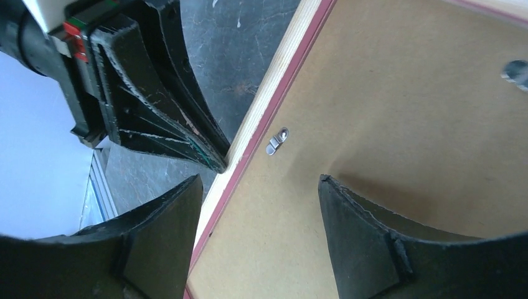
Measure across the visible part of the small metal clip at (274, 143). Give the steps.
Actual span: about 2.3 cm
Endpoints: (267, 152), (287, 128)
Span in pixels = sqrt((287 - 267)^2 + (152 - 128)^2) = 31 px
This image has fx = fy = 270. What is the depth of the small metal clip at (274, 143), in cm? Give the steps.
Distance from the camera = focal length * actual span / span in pixels = 270 * 2.3 / 31 = 20.0 cm
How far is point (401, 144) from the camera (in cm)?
13.8
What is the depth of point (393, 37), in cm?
13.9
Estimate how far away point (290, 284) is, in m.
0.183
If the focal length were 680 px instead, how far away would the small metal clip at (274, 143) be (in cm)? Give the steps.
Distance from the camera = focal length * actual span / span in pixels = 680 * 2.3 / 31 = 50.5 cm
